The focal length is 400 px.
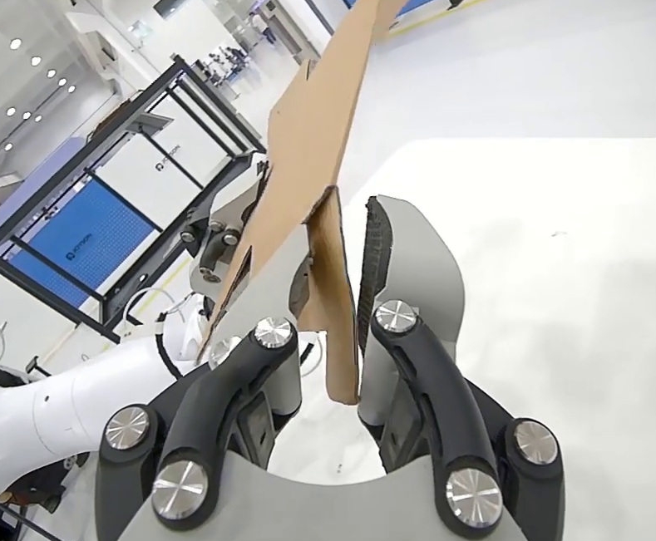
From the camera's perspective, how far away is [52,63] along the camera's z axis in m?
4.653

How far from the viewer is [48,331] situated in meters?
3.760

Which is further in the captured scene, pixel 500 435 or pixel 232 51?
pixel 232 51

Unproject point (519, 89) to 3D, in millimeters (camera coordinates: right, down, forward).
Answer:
(910, -866, 1739)

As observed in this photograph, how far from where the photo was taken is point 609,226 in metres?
0.330

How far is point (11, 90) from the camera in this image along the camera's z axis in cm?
453.4

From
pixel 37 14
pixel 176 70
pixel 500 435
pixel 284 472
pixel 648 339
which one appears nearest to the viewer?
pixel 500 435

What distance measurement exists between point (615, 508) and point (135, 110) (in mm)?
1314

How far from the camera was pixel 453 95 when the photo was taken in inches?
83.96

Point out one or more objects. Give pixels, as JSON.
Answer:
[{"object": "carton", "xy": [312, 141]}]

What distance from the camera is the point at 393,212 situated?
0.360ft

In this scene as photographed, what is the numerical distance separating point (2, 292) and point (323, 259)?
4.614 m

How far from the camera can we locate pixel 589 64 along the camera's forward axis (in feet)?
4.913

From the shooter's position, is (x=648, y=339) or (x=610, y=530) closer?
(x=610, y=530)

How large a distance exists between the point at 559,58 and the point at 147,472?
7.215 ft

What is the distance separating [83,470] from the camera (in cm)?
204.9

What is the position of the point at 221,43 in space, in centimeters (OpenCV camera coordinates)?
(-138.6, -285.1, 466.5)

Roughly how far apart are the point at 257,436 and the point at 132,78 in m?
5.726
